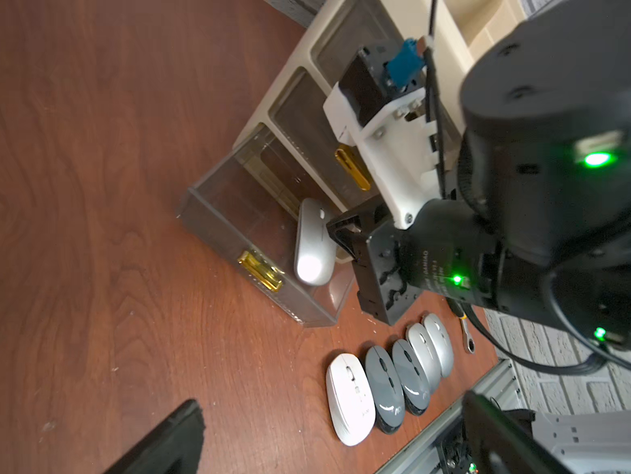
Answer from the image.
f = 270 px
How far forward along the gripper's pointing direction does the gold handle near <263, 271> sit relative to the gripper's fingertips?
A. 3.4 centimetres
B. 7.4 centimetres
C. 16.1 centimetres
C
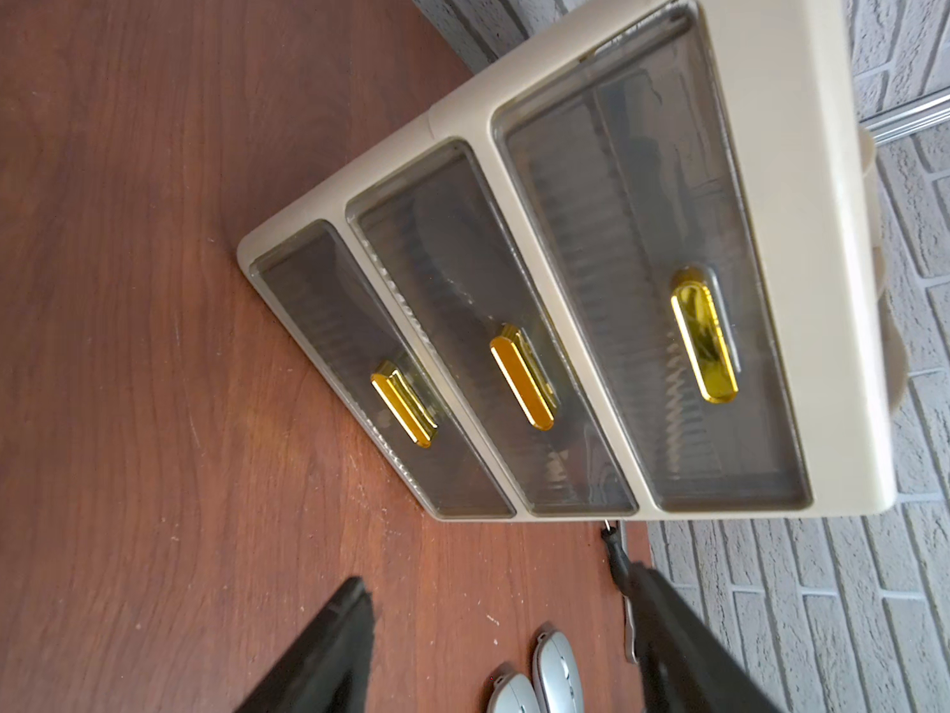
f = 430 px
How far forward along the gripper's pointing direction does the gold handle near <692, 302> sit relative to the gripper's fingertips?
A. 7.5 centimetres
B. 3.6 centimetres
A
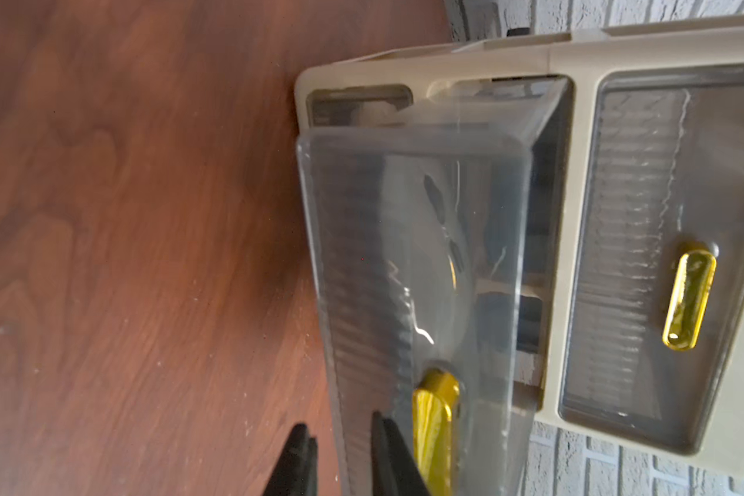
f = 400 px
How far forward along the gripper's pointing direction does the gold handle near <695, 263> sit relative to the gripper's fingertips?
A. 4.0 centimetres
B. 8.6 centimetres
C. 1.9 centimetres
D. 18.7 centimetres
B
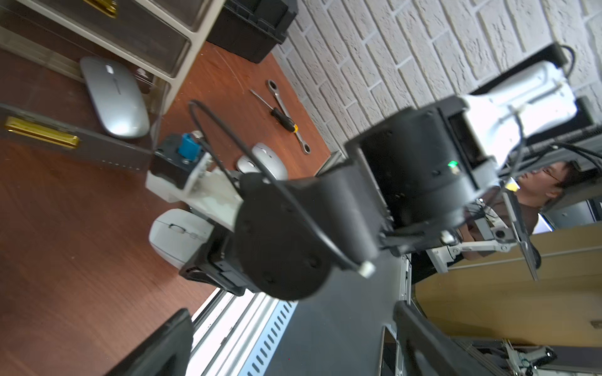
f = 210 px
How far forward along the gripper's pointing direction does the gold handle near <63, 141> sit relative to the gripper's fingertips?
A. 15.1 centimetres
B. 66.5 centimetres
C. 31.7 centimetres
A
